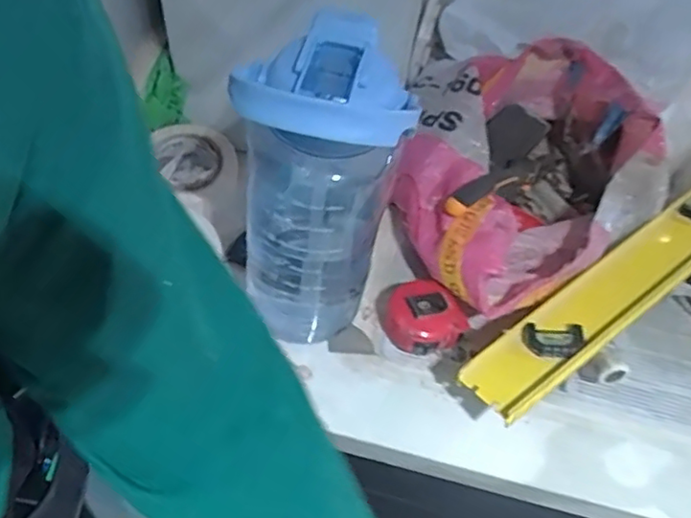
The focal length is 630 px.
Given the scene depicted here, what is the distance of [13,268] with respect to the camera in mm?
212

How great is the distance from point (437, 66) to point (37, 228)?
2.071ft

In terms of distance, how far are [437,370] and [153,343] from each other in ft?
1.15

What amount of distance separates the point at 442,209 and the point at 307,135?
283 mm

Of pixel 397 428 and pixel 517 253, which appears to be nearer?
pixel 397 428

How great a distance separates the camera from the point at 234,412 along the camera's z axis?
345 mm

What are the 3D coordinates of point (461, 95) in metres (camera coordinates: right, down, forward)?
(0.116, -0.166, 0.659)

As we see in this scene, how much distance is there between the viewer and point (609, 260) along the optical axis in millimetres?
587

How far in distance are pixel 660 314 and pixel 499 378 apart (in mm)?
233

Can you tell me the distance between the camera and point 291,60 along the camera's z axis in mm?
383

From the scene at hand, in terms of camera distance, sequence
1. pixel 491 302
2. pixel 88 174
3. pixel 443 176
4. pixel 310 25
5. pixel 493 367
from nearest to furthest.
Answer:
1. pixel 88 174
2. pixel 310 25
3. pixel 493 367
4. pixel 491 302
5. pixel 443 176

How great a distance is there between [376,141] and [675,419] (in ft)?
1.33

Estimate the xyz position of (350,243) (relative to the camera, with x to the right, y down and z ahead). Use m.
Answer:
(0.003, -0.013, 0.546)

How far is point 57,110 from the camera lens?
193 mm

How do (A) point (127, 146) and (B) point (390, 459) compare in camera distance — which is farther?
(B) point (390, 459)

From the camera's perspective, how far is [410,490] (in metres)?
0.62

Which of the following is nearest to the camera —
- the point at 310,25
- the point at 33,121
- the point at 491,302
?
the point at 33,121

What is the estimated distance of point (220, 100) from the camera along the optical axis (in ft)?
1.98

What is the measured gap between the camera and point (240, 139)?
0.65 m

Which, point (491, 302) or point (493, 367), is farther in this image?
point (491, 302)

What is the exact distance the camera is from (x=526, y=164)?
64.2 cm

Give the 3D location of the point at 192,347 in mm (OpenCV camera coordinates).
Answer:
(-76, 44, 306)

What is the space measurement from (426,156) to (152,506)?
422mm
